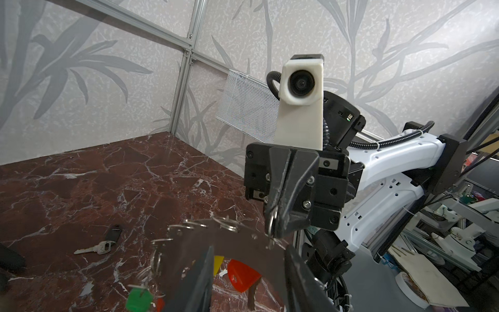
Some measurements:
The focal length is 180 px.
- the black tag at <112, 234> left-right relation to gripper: left
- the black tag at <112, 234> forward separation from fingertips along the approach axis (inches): 8
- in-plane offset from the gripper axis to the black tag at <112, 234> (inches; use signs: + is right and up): (-11, -9)
